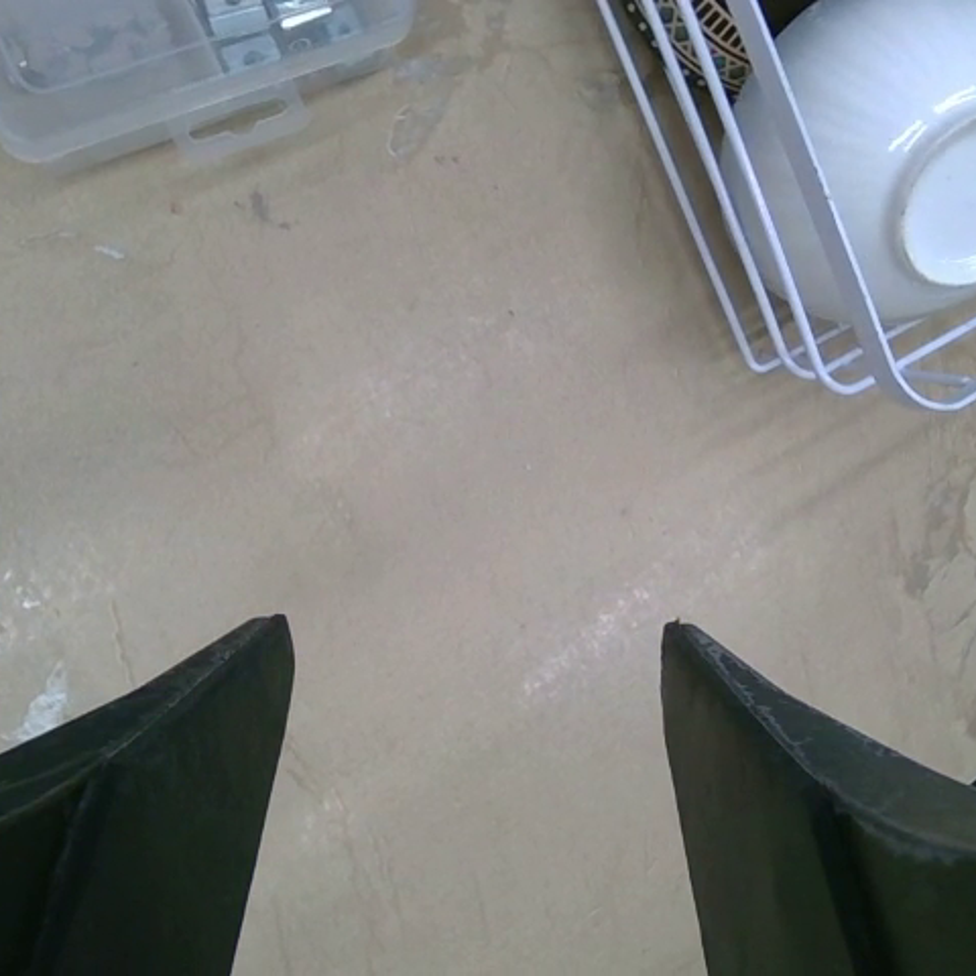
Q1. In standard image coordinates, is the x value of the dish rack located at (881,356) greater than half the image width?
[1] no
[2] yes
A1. [2] yes

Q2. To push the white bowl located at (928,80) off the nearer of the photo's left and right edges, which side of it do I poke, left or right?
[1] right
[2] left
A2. [2] left

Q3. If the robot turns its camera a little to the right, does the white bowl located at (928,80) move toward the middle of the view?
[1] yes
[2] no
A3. [1] yes

